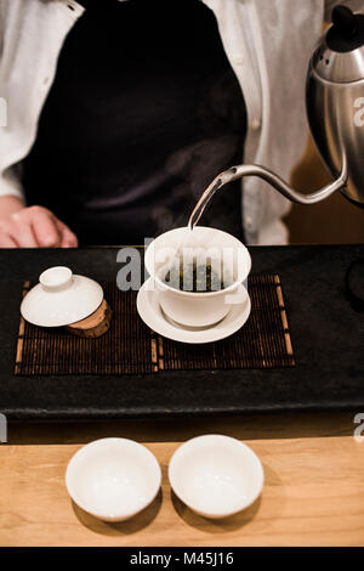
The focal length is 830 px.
(1) How much does the white saucer measure along its longest side?
Solution: ~3.9 inches
(2) Planning a pinch grasp on the gaiwan lid: how wide is it?
Solution: ~3.1 inches
(3) What width must the gripper clear to close on the white gaiwan bowl at (199, 300)?
Solution: ~3.8 inches
